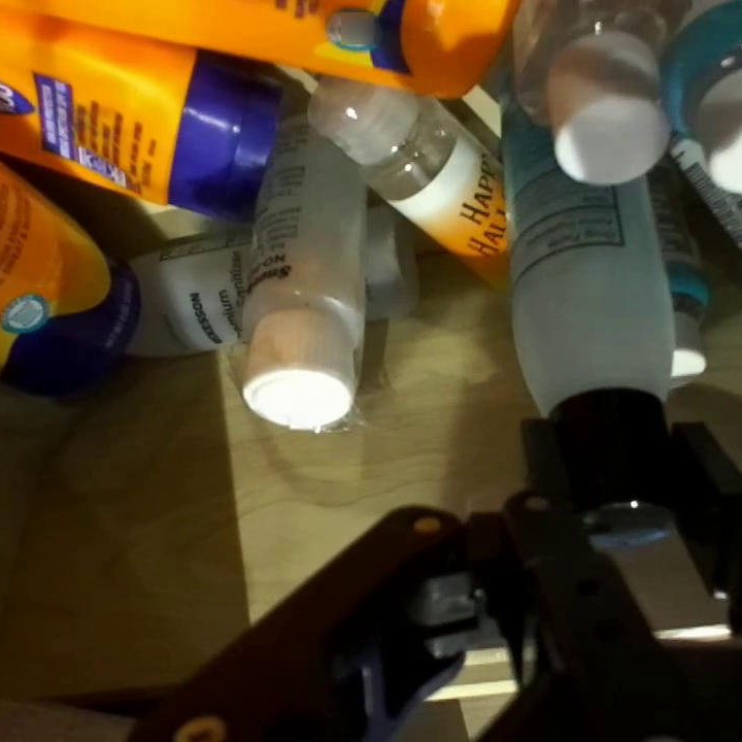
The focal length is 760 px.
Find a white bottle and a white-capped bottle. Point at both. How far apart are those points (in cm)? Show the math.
White bottle: at (592, 304), depth ~ 16.6 cm
White-capped bottle: at (303, 299), depth ~ 20.2 cm
Gap across the image ~ 7.2 cm
Depth gap = 20.2 - 16.6 = 3.6 cm
Straight-line distance = sqrt(gap across the image**2 + depth gap**2) = sqrt(7.2**2 + 3.6**2) = 8.0 cm
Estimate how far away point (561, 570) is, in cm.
10.0
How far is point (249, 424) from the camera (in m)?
0.272
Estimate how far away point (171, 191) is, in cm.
21.6
